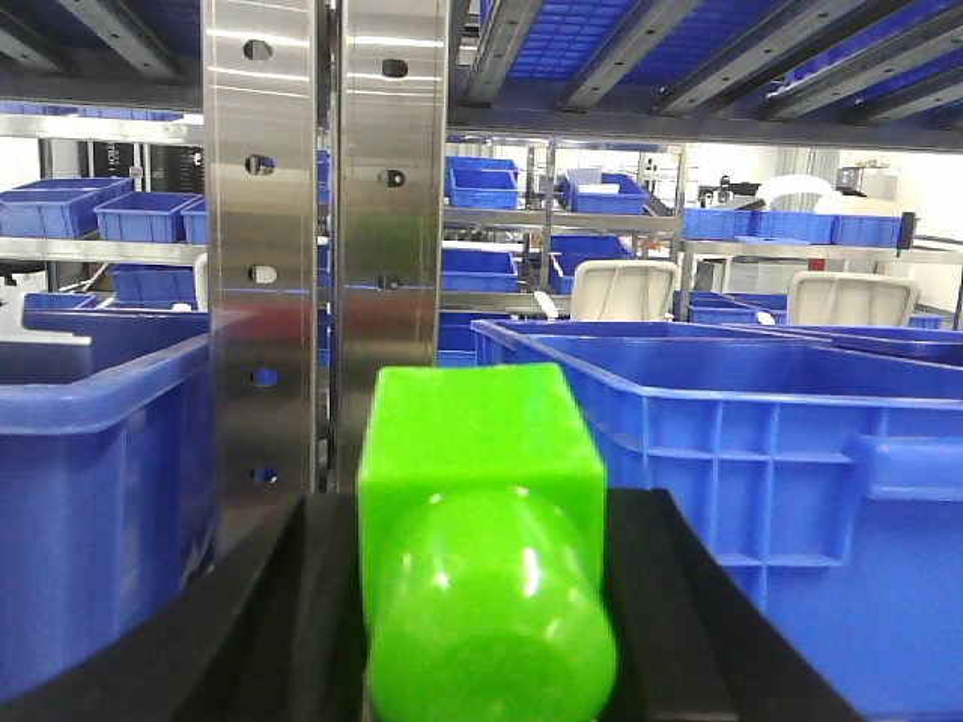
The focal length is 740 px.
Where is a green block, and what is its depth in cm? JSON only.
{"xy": [482, 453], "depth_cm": 9.1}
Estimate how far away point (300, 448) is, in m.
0.33
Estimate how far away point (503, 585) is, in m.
0.08
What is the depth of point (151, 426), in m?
0.32
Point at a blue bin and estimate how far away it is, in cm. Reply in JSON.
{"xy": [723, 453], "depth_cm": 31.5}
